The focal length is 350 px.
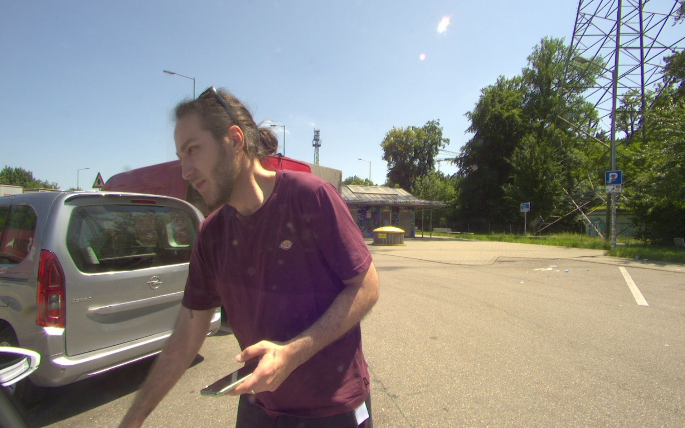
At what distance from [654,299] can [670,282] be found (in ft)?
10.0

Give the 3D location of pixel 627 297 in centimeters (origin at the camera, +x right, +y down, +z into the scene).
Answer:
(577, 163, 708)

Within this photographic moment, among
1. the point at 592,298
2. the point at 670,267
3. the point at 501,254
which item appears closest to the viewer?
the point at 592,298

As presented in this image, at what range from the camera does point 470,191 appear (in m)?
53.0

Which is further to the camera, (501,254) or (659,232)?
(659,232)

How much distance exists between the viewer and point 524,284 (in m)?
8.69

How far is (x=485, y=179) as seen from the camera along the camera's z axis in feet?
160

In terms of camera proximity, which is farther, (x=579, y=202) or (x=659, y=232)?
(x=579, y=202)

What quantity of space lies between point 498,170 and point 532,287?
153ft

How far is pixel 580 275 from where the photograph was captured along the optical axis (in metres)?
10.3

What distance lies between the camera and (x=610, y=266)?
12.4 metres

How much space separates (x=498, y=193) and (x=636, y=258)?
38.8 m

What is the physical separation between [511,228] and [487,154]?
10.4 meters

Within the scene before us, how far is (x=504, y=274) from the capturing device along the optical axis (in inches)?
414

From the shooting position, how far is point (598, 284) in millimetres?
8578

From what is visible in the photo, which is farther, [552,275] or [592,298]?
[552,275]

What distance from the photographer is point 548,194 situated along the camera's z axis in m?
31.2

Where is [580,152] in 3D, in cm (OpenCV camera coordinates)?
(3381, -835, 5010)

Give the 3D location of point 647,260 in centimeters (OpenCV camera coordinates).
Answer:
(1195, 177, 1375)

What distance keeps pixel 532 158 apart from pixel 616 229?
39.6 feet

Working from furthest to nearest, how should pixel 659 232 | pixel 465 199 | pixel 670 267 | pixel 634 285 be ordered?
pixel 465 199
pixel 659 232
pixel 670 267
pixel 634 285

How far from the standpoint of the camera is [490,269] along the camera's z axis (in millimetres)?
11678

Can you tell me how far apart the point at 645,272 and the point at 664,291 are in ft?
12.5
